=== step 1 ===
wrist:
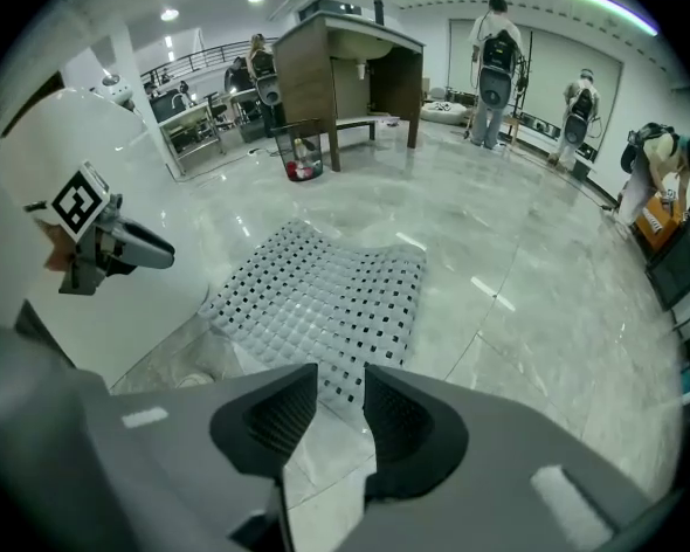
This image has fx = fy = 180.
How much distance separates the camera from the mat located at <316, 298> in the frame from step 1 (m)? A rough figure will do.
Its depth is about 0.37 m.
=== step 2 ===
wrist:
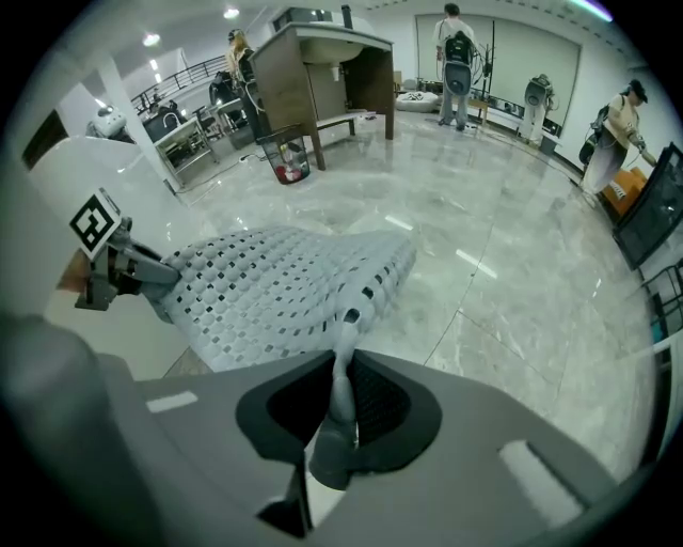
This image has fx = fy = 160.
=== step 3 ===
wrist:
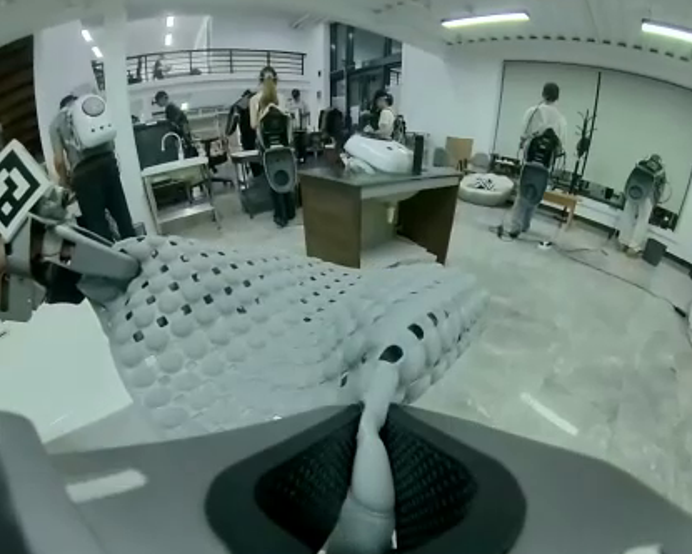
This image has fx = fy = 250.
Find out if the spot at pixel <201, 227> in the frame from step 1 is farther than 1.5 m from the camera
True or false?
false
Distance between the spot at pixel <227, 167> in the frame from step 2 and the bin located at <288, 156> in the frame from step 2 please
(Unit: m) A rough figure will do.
Around 1.40 m.
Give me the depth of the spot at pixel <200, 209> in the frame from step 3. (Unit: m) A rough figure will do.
2.70 m, roughly.
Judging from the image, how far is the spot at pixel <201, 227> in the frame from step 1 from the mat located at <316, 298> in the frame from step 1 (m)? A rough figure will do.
~0.70 m
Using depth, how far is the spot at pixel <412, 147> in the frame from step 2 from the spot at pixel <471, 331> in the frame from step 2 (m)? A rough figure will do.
About 1.18 m apart.
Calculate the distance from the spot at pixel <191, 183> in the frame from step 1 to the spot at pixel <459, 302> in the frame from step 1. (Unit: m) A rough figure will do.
Somewhere around 2.18 m.
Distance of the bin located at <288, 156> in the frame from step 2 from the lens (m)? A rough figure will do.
Somewhere near 0.68 m.
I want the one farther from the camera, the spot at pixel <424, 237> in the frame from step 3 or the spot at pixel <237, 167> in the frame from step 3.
The spot at pixel <237, 167> in the frame from step 3 lies farther out.
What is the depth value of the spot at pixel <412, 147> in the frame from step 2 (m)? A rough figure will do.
It's 0.91 m away.
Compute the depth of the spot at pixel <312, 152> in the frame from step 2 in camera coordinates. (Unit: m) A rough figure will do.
Looks like 1.06 m.
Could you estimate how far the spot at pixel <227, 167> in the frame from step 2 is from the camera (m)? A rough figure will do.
Approximately 1.39 m.
